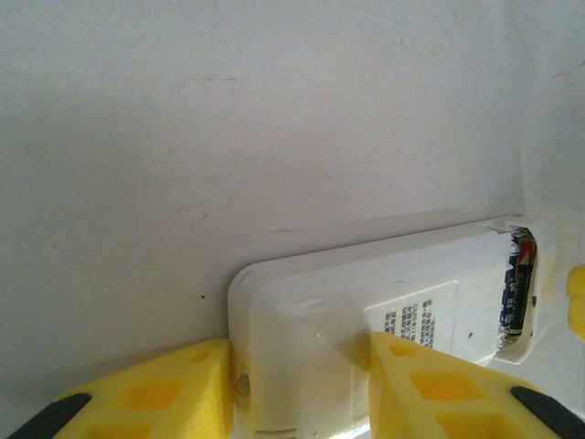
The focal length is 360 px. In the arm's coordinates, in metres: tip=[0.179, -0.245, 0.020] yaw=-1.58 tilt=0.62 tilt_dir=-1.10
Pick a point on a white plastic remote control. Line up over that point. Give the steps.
White plastic remote control: pixel (347, 293)
Where the gripper would land: (299, 352)
Error right in the picture ≈ 0.008 m
Error up in the picture ≈ 0.017 m
Picture right, in the arm's axes = (cos(yaw), sin(yaw)) = (cos(-1.58), sin(-1.58)) = (-0.009, -1.000)
Picture up, in the arm's axes = (-sin(yaw), cos(yaw)) = (1.000, -0.009)
Move = error right × picture right + error up × picture up = 0.008 × (-0.009, -1.000) + 0.017 × (1.000, -0.009) = (0.017, -0.008) m
New position = tip + move = (0.179, -0.245) + (0.017, -0.008) = (0.196, -0.253) m
Length of the move = √(0.017² + (-0.008)²) = 0.019 m
Lined up before moving (within 0.02 m)? 0.019 < 0.02, so yes
